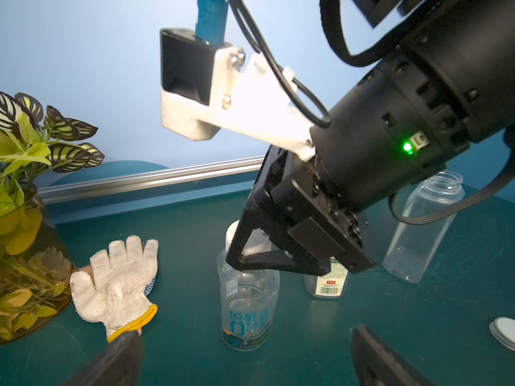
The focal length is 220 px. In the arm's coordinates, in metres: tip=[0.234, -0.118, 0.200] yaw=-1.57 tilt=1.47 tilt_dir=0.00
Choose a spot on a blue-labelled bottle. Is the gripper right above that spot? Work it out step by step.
Blue-labelled bottle: at (248, 301)
Where the gripper would land: below the picture
Gap right in the picture ≈ 0.000 m
Gap up in the picture ≈ 0.074 m
Picture right, in the arm's axes = (cos(yaw), sin(yaw)) = (cos(-1.57), sin(-1.57)) = (0.001, -1.000)
Picture up, in the arm's axes = (-sin(yaw), cos(yaw)) = (1.000, 0.001)
Move = gap right × picture right + gap up × picture up = 0.000 × (0.001, -1.000) + 0.074 × (1.000, 0.001) = (0.074, 0.000) m
Goal = tip + move = (0.234, -0.118) + (0.074, 0.000) = (0.308, -0.118) m
Distance to move = √(0.074² + 0.000²) = 0.074 m
Lined up (within 0.02 m)? 0.074 ≥ 0.02, so no
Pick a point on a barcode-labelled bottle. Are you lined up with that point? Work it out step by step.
Barcode-labelled bottle: at (327, 283)
Where the gripper would land: below the picture
Gap right in the picture ≈ 0.110 m
Gap up in the picture ≈ 0.151 m
Picture right, in the arm's axes = (cos(yaw), sin(yaw)) = (cos(-1.57), sin(-1.57)) = (0.001, -1.000)
Picture up, in the arm's axes = (-sin(yaw), cos(yaw)) = (1.000, 0.001)
Move = gap right × picture right + gap up × picture up = 0.110 × (0.001, -1.000) + 0.151 × (1.000, 0.001) = (0.151, -0.110) m
Goal = tip + move = (0.234, -0.118) + (0.151, -0.110) = (0.385, -0.228) m
Distance to move = √(0.151² + (-0.110)²) = 0.187 m
Lined up (within 0.02 m)? 0.187 ≥ 0.02, so no
